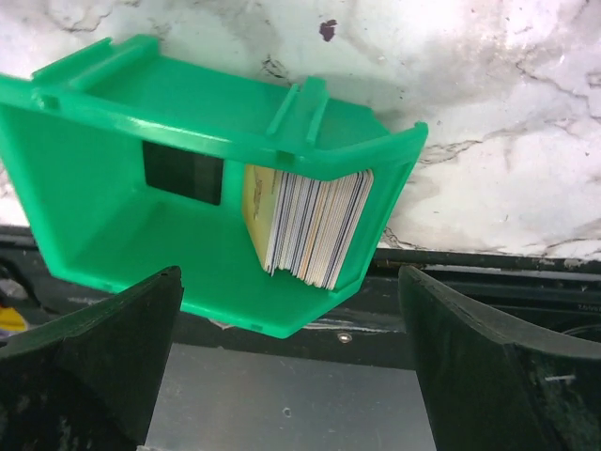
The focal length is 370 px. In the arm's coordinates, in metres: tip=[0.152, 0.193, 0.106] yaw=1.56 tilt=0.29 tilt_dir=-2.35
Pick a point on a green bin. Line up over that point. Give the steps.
Green bin: pixel (143, 159)
Spot straight below the gripper: (310, 210)
Error right in the image: about -0.122 m
Error up in the image: about -0.005 m, ignoring height (the point only appears above the landing spot because of the viewpoint)
Image right, in the arm's axes = (cos(yaw), sin(yaw)) = (cos(1.56), sin(1.56)) = (0.011, 1.000)
Image up, in the arm's axes = (-sin(yaw), cos(yaw)) = (-1.000, 0.011)
Move = error right * image right + error up * image up = -0.122 * (0.011, 1.000) + (-0.005) * (-1.000, 0.011) = (0.004, -0.122) m
Target = tip + move = (0.152, 0.193) + (0.004, -0.122) = (0.156, 0.071) m
Length of the move = sqrt(0.004^2 + (-0.122)^2) = 0.122 m
Lined up before moving (within 0.02 m)? 0.122 >= 0.02, so no
